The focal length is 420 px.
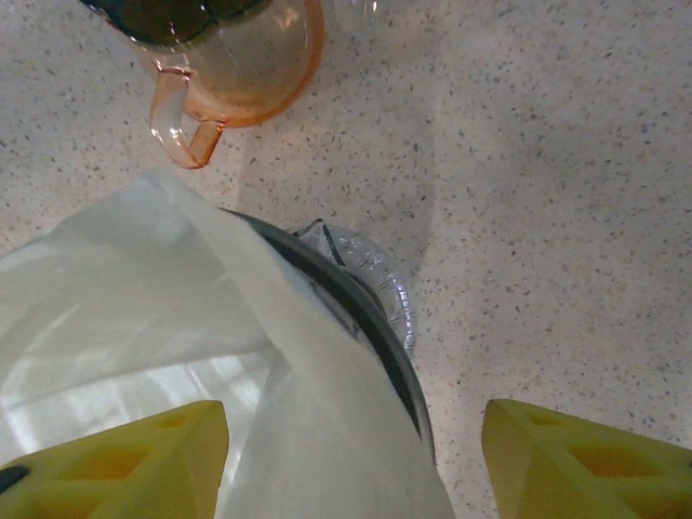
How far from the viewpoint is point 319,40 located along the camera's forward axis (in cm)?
24.2

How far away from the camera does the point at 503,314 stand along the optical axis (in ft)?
0.795

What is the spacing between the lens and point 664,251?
231 millimetres

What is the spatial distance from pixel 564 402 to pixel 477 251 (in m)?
0.100

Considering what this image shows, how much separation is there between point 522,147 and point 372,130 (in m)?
0.086

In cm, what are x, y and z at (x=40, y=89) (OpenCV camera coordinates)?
(-19.7, -11.2, 26.9)

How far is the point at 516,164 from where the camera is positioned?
23.8cm

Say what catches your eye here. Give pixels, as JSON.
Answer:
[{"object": "orange glass cup", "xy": [249, 65]}]

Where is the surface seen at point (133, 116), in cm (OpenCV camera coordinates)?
(-13.4, -9.2, 26.3)

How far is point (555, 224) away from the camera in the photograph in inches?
9.33

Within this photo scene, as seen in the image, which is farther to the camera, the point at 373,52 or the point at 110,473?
the point at 373,52

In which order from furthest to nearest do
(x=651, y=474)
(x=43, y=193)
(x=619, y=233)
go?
(x=43, y=193) > (x=619, y=233) > (x=651, y=474)

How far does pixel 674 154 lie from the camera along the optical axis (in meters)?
0.228

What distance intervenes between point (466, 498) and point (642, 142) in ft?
0.743

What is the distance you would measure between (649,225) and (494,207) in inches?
3.31

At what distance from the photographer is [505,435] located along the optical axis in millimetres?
81

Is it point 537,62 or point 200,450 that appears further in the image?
point 537,62

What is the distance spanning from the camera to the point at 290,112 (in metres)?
0.251
